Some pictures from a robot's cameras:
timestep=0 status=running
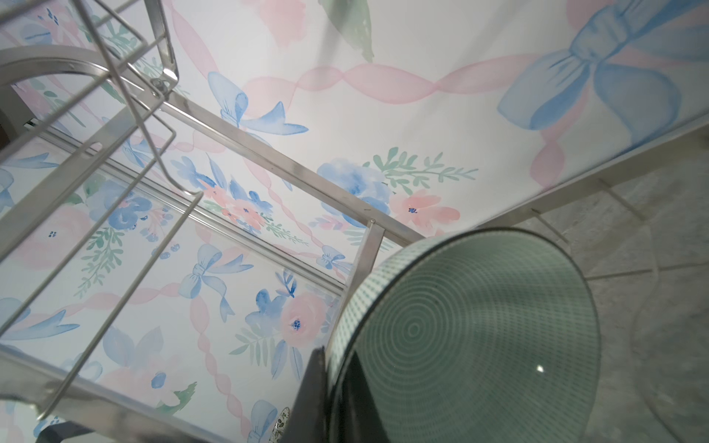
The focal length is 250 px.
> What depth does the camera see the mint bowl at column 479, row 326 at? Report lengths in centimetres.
~11.6 centimeters
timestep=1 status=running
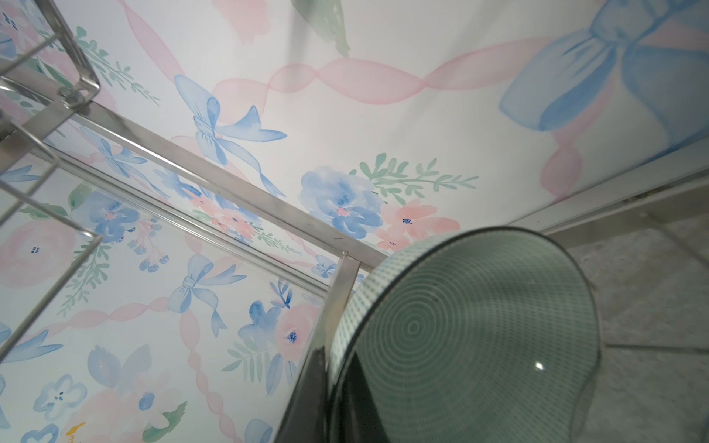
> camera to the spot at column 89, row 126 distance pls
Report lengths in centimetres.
~14.3 centimeters
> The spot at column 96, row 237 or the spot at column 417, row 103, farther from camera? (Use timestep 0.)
the spot at column 96, row 237
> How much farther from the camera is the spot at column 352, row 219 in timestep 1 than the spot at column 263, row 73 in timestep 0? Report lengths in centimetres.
9.4 centimeters
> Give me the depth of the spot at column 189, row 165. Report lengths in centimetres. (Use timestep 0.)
~55.7 centimeters
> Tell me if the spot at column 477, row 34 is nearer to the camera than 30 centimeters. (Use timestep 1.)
yes
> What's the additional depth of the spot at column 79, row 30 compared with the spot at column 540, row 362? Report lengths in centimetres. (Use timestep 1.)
~20.1 centimeters
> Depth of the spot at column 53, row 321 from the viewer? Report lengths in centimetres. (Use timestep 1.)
~53.5 centimeters
